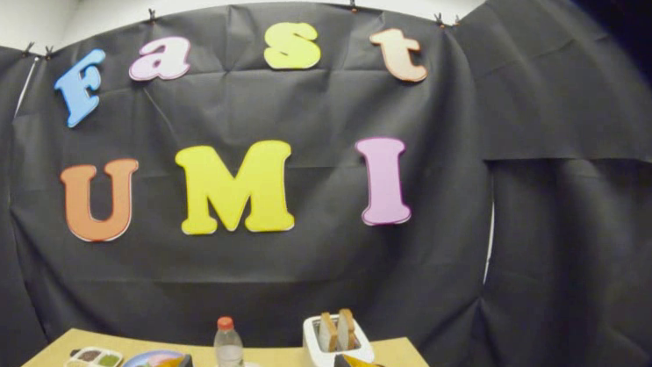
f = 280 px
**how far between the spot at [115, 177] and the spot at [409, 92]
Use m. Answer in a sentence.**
The distance is about 1.059 meters.

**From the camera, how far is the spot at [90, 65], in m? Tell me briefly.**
0.747 meters from the camera.

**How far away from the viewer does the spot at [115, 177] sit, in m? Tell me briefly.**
Estimated at 0.728 meters.

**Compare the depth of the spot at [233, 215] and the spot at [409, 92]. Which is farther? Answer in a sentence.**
The spot at [409, 92] is the farther one.

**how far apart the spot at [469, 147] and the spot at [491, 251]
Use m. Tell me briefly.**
Straight line: 0.427 meters.

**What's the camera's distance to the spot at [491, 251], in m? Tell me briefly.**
0.871 meters.

